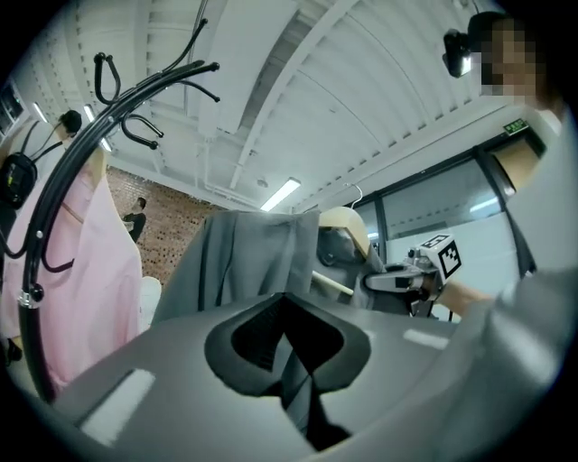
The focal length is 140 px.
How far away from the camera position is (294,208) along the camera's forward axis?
3.361 meters

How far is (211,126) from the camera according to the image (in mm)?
1256

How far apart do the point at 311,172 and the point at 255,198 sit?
156.1cm

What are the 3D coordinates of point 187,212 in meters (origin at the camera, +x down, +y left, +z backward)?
(-0.355, 2.092, -2.564)

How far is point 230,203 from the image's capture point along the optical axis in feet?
10.014

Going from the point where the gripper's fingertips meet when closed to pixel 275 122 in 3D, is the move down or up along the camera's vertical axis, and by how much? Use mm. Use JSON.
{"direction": "up", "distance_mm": 1417}

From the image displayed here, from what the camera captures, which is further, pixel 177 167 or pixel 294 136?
pixel 177 167

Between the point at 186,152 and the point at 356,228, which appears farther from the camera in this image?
the point at 186,152

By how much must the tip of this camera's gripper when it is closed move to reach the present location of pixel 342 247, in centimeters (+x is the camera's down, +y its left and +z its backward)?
(-1.9, -9.7, -12.6)

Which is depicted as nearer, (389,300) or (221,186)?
(389,300)

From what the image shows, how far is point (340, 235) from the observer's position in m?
0.236

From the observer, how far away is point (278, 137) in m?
1.688

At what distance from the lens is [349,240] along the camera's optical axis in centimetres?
23.4

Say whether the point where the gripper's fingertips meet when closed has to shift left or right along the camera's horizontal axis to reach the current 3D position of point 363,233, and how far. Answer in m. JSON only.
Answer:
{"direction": "right", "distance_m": 0.143}

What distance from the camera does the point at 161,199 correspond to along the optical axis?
7.577 ft

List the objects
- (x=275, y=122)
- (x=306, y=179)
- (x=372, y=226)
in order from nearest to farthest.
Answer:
(x=275, y=122)
(x=372, y=226)
(x=306, y=179)

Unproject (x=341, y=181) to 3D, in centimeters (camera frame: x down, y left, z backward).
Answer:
(-81.4, -97.8, -218.0)

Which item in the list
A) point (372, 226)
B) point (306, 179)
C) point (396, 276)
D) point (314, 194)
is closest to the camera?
point (396, 276)

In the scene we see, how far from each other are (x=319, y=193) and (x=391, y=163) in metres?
1.414

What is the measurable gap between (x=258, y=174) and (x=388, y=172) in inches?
85.81

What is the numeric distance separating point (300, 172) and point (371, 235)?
1.579 metres

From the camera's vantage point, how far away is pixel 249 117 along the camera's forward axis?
1.444 m

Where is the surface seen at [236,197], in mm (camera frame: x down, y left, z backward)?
(-686, 1047, -2803)

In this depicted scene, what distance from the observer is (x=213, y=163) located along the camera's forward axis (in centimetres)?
225.6

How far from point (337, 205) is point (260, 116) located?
2.012m

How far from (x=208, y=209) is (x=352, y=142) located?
3.008 m

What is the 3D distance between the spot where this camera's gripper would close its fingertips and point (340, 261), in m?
0.162
